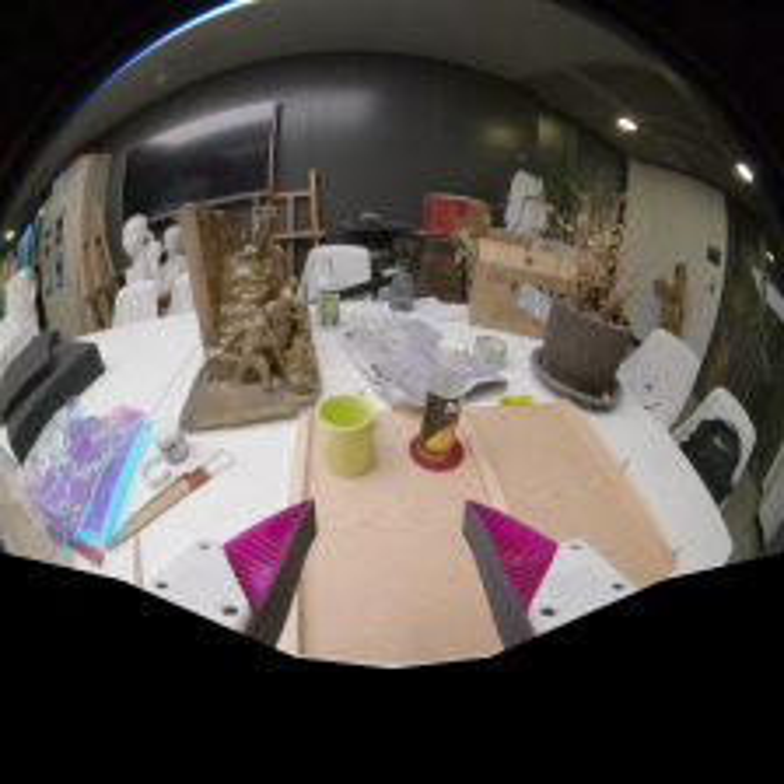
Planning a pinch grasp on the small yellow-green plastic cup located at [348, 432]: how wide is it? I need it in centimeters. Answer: 6.8
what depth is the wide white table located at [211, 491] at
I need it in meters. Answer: 0.375
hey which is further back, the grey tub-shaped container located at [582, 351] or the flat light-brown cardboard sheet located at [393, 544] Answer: grey tub-shaped container
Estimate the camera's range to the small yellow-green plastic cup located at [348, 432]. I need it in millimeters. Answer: 374
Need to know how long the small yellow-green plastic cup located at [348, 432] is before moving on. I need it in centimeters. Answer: 11.4
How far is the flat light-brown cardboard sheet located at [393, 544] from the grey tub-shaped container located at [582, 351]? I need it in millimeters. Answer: 538
